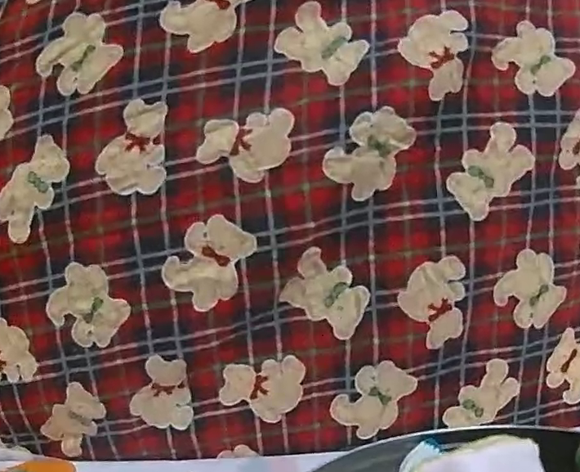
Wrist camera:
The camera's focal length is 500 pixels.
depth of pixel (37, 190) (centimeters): 38.1
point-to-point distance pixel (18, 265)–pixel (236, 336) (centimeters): 20.3
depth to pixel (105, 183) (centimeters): 38.4
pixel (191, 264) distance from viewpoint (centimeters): 38.9
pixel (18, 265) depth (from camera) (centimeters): 38.6
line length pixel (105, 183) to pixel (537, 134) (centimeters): 35.7
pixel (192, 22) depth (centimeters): 37.9
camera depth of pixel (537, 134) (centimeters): 39.1
